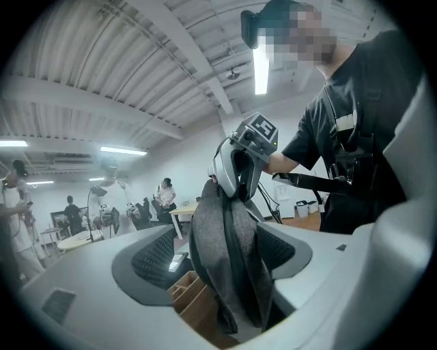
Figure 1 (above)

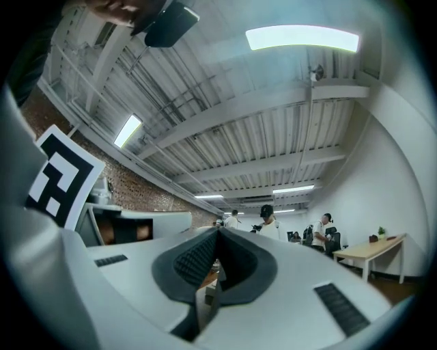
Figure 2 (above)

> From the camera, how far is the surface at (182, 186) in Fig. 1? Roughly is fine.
10 feet
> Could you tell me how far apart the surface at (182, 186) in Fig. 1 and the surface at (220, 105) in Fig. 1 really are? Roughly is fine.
8 feet
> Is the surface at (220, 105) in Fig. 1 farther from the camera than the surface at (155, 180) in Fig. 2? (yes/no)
no
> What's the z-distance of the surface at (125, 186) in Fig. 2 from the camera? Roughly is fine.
8 feet
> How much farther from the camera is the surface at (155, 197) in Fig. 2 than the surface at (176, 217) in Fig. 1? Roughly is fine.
4 feet
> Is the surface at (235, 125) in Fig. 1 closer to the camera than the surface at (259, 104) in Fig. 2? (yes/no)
no
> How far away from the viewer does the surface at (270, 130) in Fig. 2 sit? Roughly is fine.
6 feet
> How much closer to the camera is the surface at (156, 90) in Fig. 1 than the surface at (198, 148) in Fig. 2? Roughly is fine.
3 feet
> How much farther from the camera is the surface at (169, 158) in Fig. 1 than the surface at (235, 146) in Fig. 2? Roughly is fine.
3 feet
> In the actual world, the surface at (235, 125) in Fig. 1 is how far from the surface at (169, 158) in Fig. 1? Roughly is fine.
7 feet
